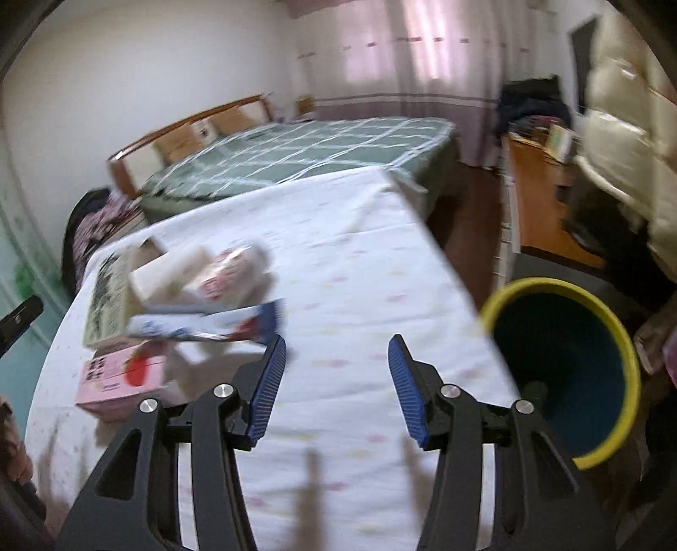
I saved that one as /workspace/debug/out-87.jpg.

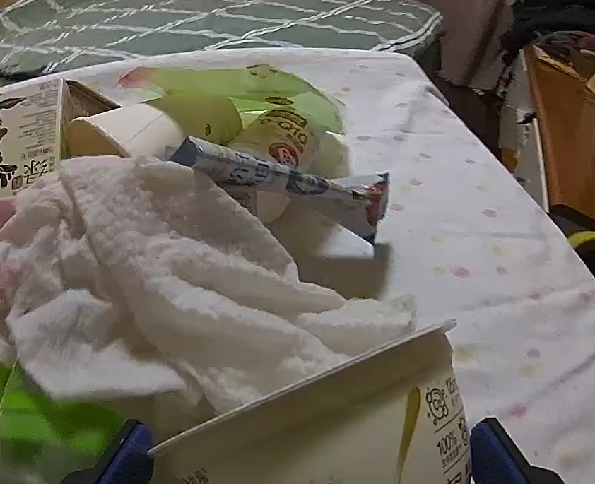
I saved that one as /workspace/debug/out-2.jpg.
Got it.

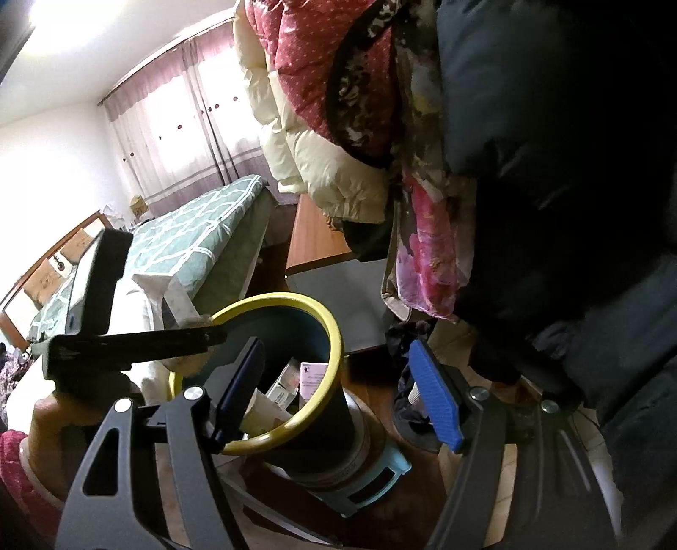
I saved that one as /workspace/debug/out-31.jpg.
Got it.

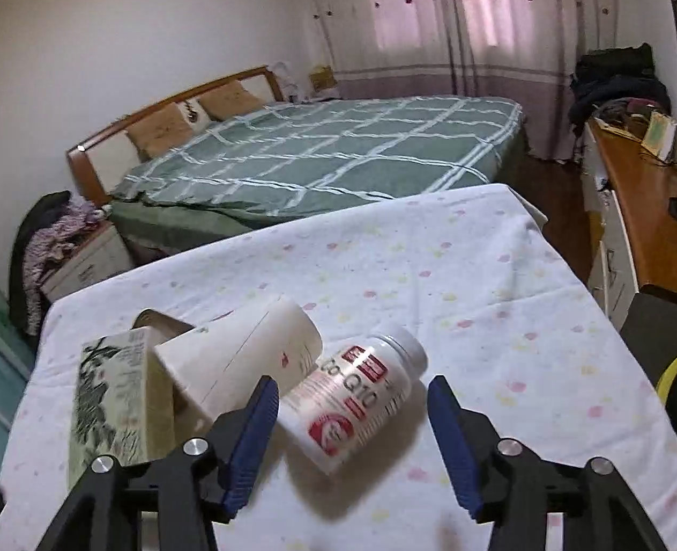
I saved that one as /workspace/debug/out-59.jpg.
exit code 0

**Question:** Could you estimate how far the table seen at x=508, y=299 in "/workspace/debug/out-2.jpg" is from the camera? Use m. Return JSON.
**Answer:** {"value_m": 0.22}

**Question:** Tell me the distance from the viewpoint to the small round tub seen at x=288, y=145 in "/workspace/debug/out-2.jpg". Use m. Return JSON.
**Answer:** {"value_m": 0.23}

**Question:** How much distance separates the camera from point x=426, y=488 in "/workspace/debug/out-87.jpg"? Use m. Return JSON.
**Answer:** {"value_m": 0.10}

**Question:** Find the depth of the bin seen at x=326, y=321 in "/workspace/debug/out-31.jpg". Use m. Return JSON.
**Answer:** {"value_m": 0.30}

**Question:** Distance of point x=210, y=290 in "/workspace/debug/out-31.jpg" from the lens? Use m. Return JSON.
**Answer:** {"value_m": 0.99}

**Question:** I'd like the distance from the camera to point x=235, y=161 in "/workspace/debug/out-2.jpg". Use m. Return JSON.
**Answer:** {"value_m": 0.16}

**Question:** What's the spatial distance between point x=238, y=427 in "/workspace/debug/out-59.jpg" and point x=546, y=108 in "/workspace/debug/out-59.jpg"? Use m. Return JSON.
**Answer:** {"value_m": 2.86}

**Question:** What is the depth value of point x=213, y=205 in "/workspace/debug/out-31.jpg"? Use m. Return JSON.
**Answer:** {"value_m": 1.58}

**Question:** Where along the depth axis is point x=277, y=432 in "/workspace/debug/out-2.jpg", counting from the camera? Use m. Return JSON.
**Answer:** {"value_m": 0.08}

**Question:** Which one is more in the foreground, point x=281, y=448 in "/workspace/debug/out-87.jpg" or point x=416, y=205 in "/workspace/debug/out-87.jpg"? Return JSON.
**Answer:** {"value": "point x=281, y=448 in \"/workspace/debug/out-87.jpg\""}

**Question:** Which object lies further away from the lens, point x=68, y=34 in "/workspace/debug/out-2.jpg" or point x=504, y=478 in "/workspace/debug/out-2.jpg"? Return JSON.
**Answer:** {"value": "point x=68, y=34 in \"/workspace/debug/out-2.jpg\""}

